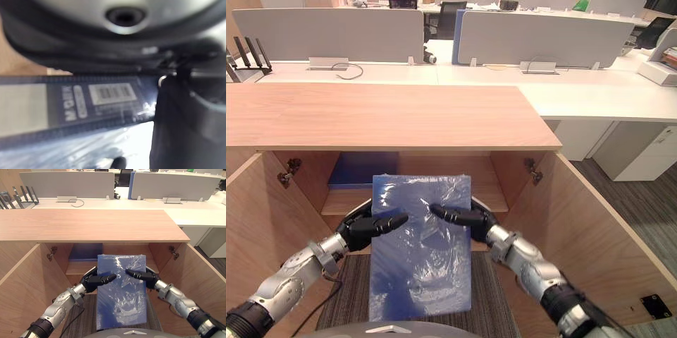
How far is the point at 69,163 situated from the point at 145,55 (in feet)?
0.328

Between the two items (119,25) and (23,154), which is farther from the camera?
(23,154)

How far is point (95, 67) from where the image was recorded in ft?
0.224

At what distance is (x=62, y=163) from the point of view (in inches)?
3.89

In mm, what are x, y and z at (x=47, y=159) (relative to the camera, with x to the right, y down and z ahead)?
(-43, 51, 88)

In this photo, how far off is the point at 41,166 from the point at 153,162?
7.9 centimetres

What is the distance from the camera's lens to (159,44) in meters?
0.049

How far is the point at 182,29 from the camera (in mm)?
47

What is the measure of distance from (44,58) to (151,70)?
0.050 m

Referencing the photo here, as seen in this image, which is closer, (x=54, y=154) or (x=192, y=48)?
(x=192, y=48)

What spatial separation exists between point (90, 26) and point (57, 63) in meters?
0.028

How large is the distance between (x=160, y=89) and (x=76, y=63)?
41 mm

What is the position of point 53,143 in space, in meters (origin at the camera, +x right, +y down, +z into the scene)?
(-0.034, 0.034, 0.077)

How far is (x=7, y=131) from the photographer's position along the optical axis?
7.5 centimetres

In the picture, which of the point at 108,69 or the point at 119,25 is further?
the point at 108,69

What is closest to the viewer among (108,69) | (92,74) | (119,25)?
(119,25)

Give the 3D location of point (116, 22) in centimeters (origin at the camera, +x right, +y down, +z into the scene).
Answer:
(0.1, -2.1, 4.8)

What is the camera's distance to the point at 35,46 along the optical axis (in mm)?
58

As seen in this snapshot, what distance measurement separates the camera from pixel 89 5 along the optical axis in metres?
0.045

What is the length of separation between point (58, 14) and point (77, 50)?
13 millimetres

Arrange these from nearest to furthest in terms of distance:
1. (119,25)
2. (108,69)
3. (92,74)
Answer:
1. (119,25)
2. (108,69)
3. (92,74)

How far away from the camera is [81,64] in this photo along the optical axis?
0.066 m

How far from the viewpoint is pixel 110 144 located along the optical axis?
96 millimetres
